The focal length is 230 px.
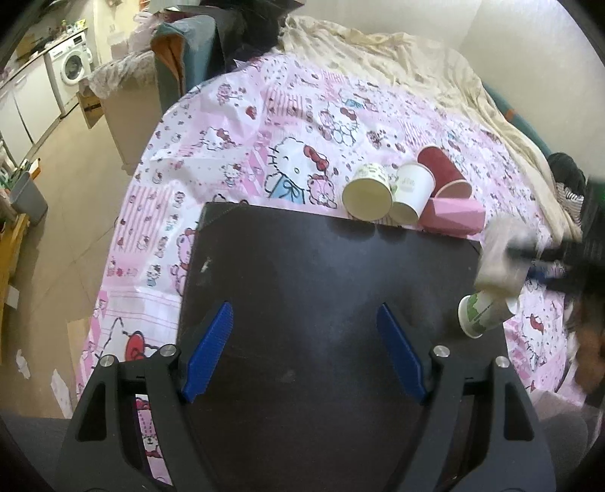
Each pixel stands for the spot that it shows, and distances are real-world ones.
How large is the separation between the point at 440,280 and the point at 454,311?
0.05m

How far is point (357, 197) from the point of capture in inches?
12.20

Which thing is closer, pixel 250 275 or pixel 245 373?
pixel 245 373

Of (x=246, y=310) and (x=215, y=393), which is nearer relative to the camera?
(x=215, y=393)

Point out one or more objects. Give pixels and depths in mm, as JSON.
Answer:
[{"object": "pink Hello Kitty cloth", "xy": [265, 124], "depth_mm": 398}, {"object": "dark board", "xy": [303, 284], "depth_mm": 256}]

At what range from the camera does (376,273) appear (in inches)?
11.26

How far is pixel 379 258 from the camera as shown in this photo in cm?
29.9

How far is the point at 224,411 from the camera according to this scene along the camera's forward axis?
169 millimetres

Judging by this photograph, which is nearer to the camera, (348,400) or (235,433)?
(235,433)

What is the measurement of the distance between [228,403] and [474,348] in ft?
1.12

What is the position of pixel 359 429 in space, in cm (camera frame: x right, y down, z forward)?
(5.8, 19.7, 18.2)

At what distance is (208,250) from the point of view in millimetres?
250

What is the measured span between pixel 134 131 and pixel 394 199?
2.643 feet

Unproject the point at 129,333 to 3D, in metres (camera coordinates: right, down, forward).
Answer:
(-0.177, 0.093, 0.174)

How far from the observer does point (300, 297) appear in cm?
24.8

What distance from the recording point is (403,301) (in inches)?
10.78

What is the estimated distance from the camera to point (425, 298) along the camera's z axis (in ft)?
0.93

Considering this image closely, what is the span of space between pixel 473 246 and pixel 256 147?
43.1 cm
